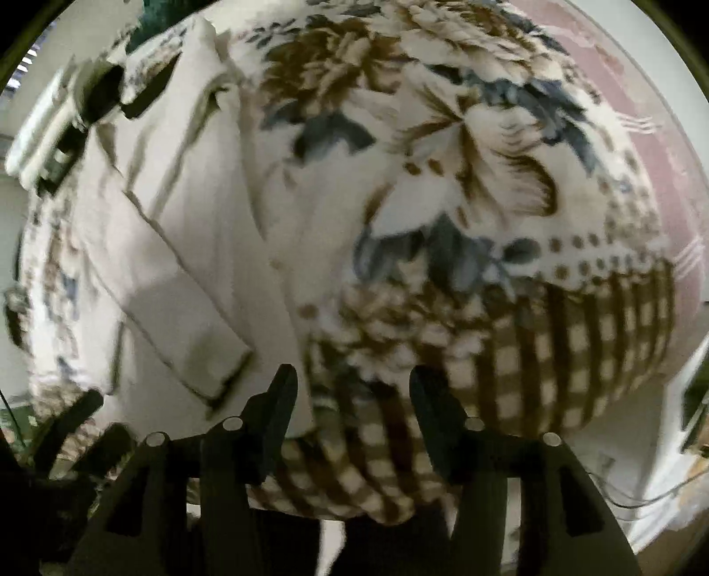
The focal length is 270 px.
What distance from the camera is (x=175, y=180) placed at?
0.181m

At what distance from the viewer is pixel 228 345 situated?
17.2 cm

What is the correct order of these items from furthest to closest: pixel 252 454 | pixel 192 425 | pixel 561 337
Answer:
pixel 192 425 > pixel 561 337 > pixel 252 454

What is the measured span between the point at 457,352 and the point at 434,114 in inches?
6.32

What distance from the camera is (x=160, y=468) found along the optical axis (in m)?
0.055

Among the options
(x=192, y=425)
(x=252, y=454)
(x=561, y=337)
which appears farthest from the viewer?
(x=192, y=425)

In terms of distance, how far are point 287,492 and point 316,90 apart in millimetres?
320

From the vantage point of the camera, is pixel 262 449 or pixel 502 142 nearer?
pixel 262 449

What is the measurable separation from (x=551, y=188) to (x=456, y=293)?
102mm

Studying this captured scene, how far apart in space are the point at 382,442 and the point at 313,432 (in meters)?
0.048

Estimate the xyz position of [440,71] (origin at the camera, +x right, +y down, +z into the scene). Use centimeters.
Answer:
(6.8, -17.8, 15.0)

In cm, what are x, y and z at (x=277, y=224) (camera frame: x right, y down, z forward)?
(-5.1, -4.9, 17.4)

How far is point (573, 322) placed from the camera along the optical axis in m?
0.133

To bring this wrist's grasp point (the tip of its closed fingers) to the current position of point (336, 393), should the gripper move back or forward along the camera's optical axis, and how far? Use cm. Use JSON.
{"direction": "forward", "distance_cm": 3.9}

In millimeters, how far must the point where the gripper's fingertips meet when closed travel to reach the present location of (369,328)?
40

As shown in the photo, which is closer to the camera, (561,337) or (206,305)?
(561,337)

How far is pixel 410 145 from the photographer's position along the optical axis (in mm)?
156

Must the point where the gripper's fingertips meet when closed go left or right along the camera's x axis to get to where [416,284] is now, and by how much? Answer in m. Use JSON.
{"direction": "right", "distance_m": 0.036}

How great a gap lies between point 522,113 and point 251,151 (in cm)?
20.9

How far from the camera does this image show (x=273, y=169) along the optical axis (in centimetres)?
17.4

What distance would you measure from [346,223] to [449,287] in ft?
0.242

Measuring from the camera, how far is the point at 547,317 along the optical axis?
0.138 meters

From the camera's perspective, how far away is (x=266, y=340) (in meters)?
0.171

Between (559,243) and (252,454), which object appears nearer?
(252,454)

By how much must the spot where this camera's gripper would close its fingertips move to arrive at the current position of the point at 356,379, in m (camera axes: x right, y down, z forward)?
(0.001, 0.015, 0.037)

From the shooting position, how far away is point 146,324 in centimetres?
18.2

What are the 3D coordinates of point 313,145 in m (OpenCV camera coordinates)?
(-0.027, -0.107, 0.169)
